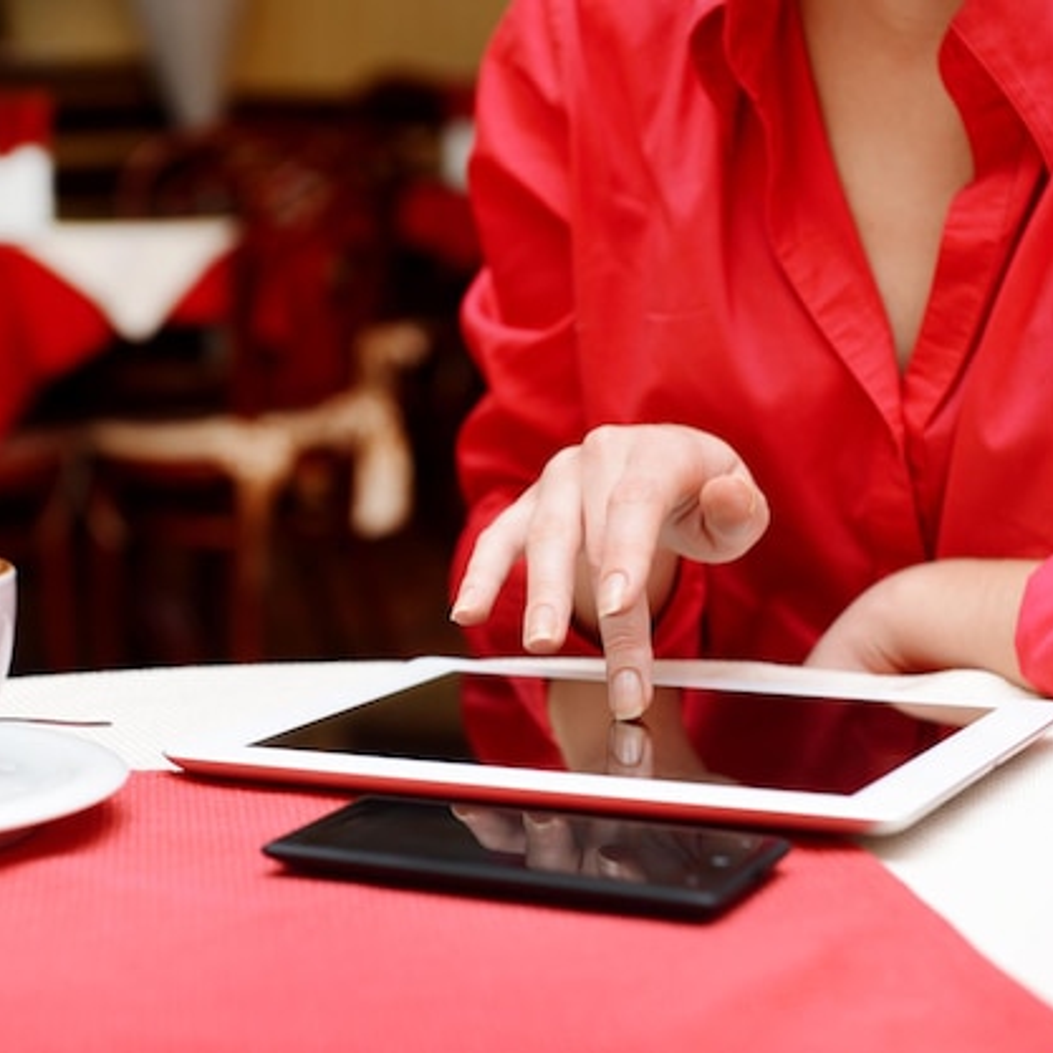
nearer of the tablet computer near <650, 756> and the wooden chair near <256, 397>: tablet computer
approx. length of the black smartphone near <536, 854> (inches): 5.4
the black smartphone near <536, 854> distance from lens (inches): 33.5
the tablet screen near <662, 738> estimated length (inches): 9.0
